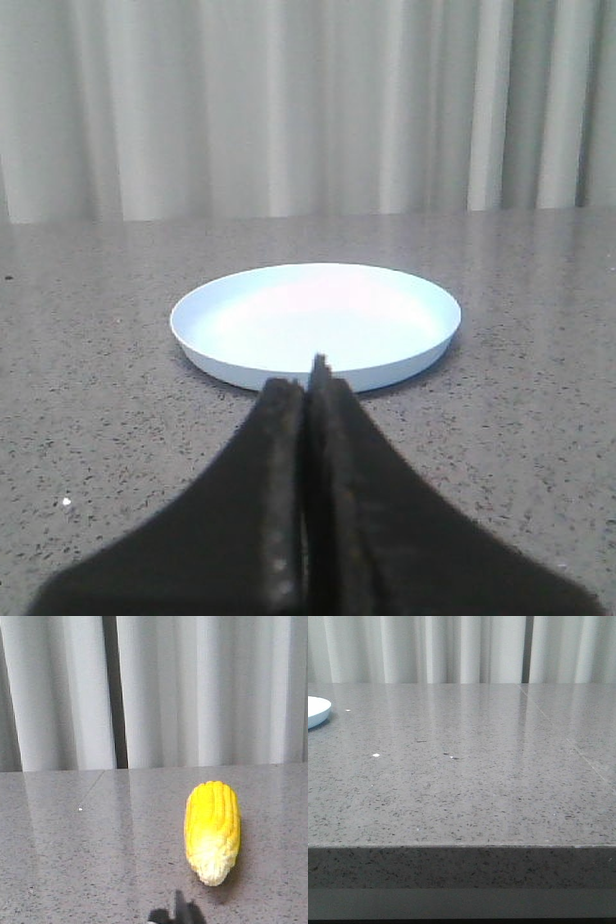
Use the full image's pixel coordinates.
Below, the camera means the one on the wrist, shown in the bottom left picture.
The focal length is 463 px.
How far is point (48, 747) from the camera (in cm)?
77.2
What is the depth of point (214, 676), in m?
0.69
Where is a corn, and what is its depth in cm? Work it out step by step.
Pixel: (214, 829)
Endpoints: (184, 833), (240, 833)
Span in the image = 240 - 184 = 56 px
Actual span ~ 4.7 cm
Depth = focal length * actual span / span in the image = 463 * 4.7 / 56 = 38.9 cm
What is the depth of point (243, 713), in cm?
72.0
